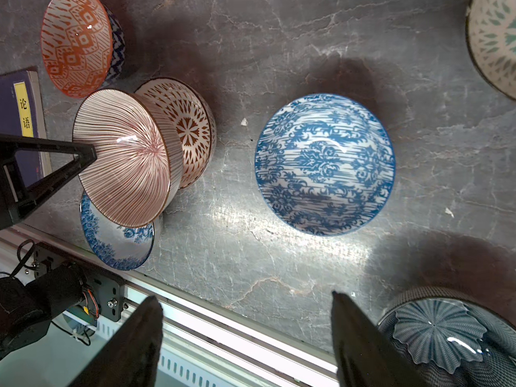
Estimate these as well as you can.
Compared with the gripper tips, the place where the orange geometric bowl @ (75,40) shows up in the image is higher.
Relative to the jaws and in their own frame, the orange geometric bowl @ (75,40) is 226 millimeters to the left, 60 millimeters up and 323 millimeters forward.
